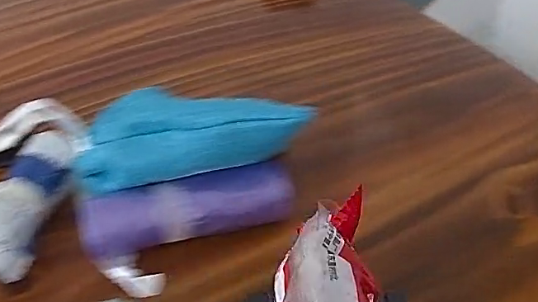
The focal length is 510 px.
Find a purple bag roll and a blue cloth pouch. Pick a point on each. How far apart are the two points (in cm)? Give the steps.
Purple bag roll: pixel (125, 221), depth ≈ 24.1 cm
Blue cloth pouch: pixel (153, 136), depth ≈ 24.1 cm
Gap across the image ≈ 4.5 cm
Depth gap = 24.1 - 24.1 = 0.0 cm
Total distance = √(gap across the image² + depth gap²) = √(4.5² + 0.0²) = 4.5 cm
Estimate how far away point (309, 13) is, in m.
0.50
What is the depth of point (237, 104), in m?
0.24
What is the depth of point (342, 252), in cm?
12.1
